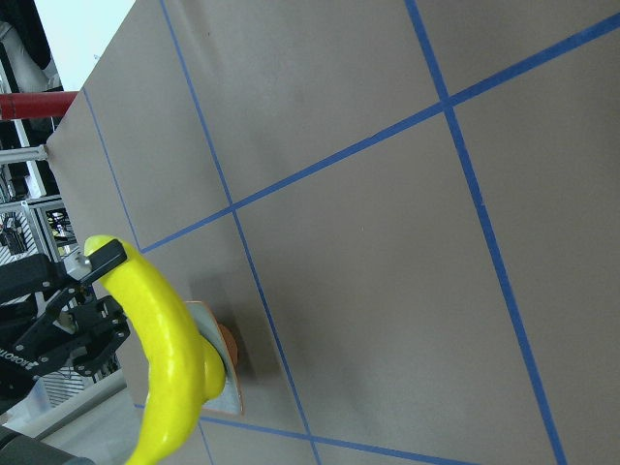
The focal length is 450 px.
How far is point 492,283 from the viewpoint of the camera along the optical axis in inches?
17.85

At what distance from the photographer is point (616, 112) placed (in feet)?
1.14

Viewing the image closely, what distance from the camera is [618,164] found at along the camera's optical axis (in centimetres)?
35.5

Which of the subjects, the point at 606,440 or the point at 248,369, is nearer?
the point at 606,440

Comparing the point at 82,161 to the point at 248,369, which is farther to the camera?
the point at 82,161

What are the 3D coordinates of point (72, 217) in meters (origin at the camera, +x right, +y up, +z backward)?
(-0.694, 0.039, -1.301)

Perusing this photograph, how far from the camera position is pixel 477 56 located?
0.41 m

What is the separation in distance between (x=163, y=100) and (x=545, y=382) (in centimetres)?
72.3

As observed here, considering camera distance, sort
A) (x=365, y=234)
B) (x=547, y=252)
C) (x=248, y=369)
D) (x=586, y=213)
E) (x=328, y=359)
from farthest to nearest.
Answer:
(x=248, y=369)
(x=328, y=359)
(x=365, y=234)
(x=547, y=252)
(x=586, y=213)

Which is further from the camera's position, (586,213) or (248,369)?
(248,369)

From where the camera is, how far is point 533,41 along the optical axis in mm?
375

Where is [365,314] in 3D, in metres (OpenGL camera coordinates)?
(0.073, -0.110, -0.587)

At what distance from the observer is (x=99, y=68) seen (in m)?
0.94

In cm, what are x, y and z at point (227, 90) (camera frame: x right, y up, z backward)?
(-12.4, 21.0, -66.8)

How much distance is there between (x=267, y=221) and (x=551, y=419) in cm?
43.6

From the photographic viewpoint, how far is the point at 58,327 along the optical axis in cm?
34.0

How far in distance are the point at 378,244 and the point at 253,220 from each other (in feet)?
0.78

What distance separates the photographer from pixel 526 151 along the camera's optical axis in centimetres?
40.1

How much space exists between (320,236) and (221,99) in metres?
0.27

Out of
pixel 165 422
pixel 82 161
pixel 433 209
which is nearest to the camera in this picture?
pixel 165 422

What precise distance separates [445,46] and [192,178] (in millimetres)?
509

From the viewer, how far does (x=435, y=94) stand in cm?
44.7

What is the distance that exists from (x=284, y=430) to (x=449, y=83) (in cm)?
63.8
